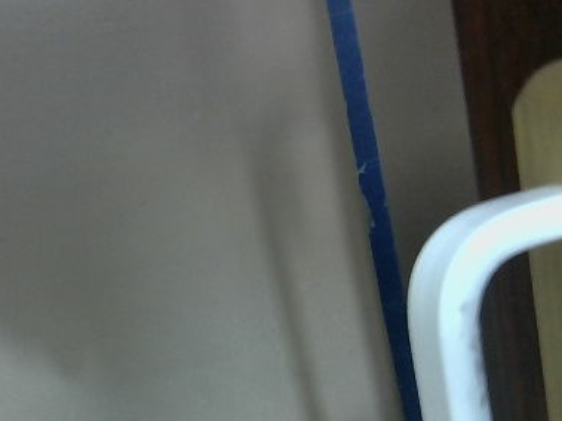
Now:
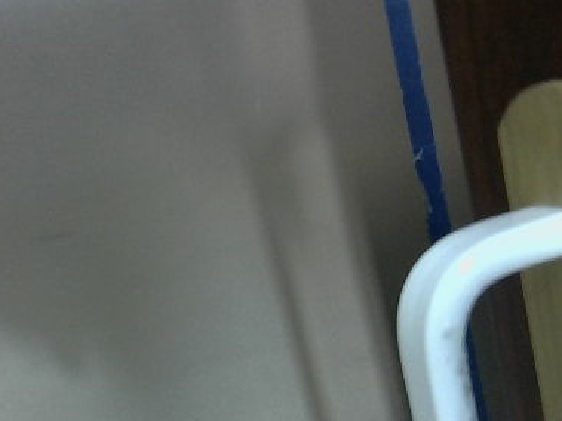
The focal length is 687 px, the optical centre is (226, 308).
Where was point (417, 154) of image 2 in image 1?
[360, 168]
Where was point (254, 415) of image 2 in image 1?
out of view
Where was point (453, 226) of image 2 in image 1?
[396, 241]
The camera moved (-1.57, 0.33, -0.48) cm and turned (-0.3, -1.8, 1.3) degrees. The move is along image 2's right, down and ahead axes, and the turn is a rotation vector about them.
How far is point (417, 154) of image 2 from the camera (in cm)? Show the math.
Same point in image 1: (360, 168)
Lens distortion: small
Without the rotation = (360, 168) rotated by (0.3, 1.8, -1.3) degrees = (379, 160)
Parallax in x = 379 - 417 = -38 px
Pixels from centre = 379 - 226 = 153 px
Depth = (focal length * move right - pixels from centre * move ahead) / parallax = (687 * (-1.57) - 153 * (-0.48)) / (-38) = (-1078.59 - (-73.44)) / (-38) = -1005.15 / (-38) = 26.5 cm
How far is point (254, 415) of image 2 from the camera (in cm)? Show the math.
Same point in image 1: out of view, so can't triangulate
Depth by eye: about 27.3 cm
